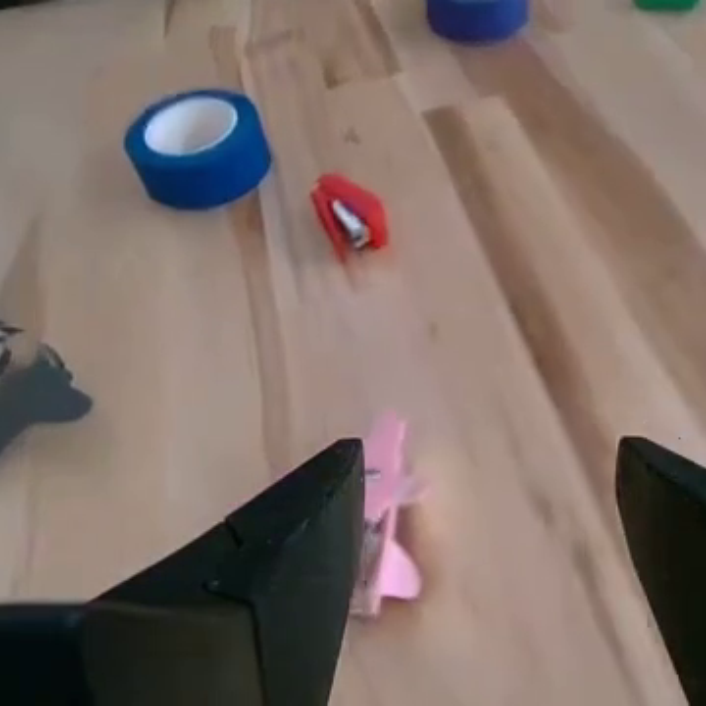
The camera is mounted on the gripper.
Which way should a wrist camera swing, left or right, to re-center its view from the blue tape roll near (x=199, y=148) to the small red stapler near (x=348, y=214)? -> right
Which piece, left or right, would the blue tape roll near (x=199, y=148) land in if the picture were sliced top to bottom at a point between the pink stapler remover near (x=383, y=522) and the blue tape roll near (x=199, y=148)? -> left
